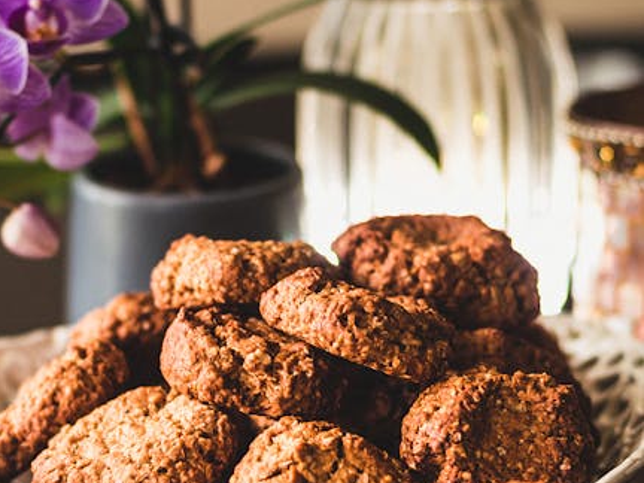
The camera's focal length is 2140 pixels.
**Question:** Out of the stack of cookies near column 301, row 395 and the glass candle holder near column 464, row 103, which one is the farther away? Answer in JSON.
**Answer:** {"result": "glass candle holder"}

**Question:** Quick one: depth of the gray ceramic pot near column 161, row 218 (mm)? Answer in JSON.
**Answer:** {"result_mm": 895}

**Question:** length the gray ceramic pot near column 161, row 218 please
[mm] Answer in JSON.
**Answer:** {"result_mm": 104}

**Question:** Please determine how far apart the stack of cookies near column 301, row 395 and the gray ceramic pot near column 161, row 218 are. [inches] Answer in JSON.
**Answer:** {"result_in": 9.0}

